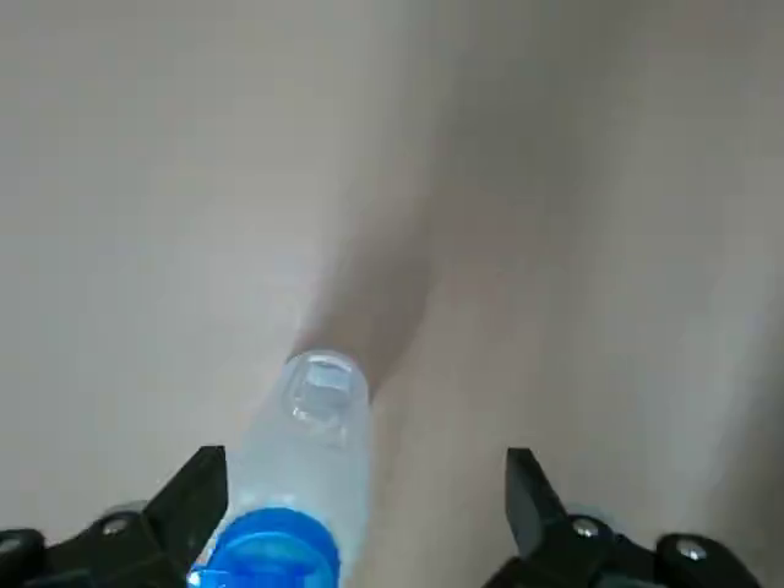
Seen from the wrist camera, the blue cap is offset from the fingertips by 0.048 m left.
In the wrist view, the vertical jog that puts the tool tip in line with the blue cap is 0.071 m down.
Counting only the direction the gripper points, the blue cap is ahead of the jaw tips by 0.052 m.
